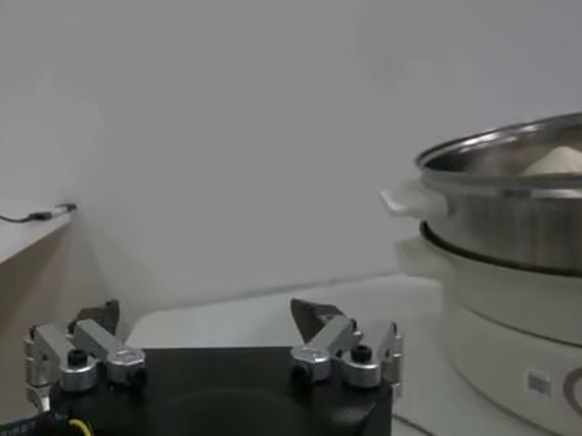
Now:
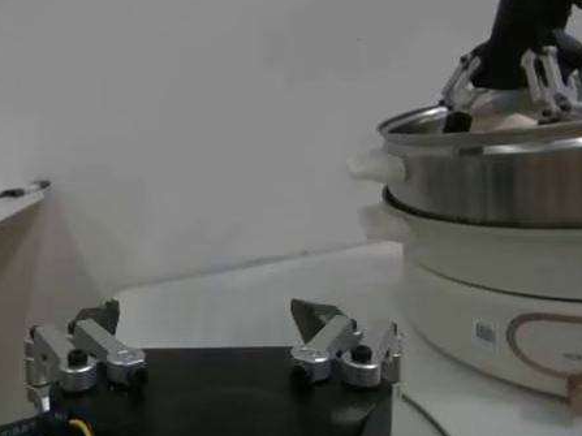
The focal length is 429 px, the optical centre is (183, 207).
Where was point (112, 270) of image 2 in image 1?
[136, 294]
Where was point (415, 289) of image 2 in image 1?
[457, 330]
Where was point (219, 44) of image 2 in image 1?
[247, 70]
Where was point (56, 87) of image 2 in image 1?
[84, 112]
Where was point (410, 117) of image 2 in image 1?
[451, 147]
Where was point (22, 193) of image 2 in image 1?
[50, 216]
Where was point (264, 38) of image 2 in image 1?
[294, 64]
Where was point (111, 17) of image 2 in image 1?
[140, 44]
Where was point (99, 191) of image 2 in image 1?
[125, 215]
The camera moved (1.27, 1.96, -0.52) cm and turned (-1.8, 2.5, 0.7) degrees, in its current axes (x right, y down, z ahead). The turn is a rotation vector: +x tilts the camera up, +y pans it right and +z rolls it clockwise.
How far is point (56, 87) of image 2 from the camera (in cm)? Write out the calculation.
Match in image 1: (84, 112)
Lens distortion: small
Corrected for the turn = (84, 112) rotated by (1.8, -2.5, -0.7) degrees = (62, 98)
Disparity in y = 98 - 87 = 11 px
Pixels from centre = 98 - 207 = -109 px
Depth = (focal length × move down - pixels from centre × move ahead) / disparity = (429 × 1.96 - (-109) × (-0.52)) / 11 = (840.84 - 56.68) / 11 = 784.16 / 11 = 71.3 cm
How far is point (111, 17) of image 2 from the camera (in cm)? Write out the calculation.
Match in image 1: (140, 44)
Lens distortion: small
Corrected for the turn = (140, 44) rotated by (1.8, -2.5, -0.7) degrees = (118, 28)
Disparity in y = 28 - 17 = 11 px
Pixels from centre = 28 - 207 = -179 px
Depth = (focal length × move down - pixels from centre × move ahead) / disparity = (429 × 1.96 - (-179) × (-0.52)) / 11 = (840.84 - 93.08) / 11 = 747.76 / 11 = 68.0 cm
